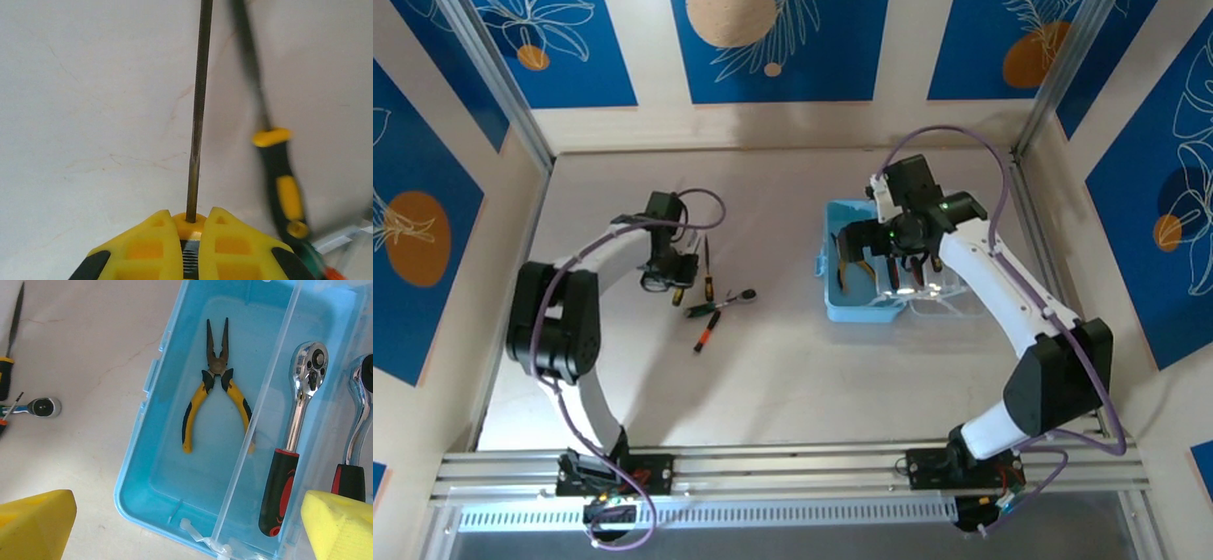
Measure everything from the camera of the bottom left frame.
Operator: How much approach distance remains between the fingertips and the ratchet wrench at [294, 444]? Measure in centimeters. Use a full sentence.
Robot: In the gripper's forward direction, the gap from the tips to the ratchet wrench at [294, 444] measures 7.6 centimeters.
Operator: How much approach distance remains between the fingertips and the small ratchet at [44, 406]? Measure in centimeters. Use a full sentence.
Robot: In the gripper's forward direction, the gap from the tips to the small ratchet at [44, 406] measures 20.2 centimeters.
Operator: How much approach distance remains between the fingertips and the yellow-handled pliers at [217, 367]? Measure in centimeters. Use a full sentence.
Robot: In the gripper's forward direction, the gap from the tips to the yellow-handled pliers at [217, 367] measures 19.1 centimeters.
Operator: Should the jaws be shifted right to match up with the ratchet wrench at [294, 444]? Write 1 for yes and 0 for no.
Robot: 1
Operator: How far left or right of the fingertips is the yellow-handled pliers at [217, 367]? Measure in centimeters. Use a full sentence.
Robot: The lateral offset of the yellow-handled pliers at [217, 367] from the gripper fingertips is 3.3 centimeters to the right.
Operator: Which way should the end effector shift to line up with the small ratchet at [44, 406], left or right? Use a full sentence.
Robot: From the hand's current position, the small ratchet at [44, 406] is to the left.
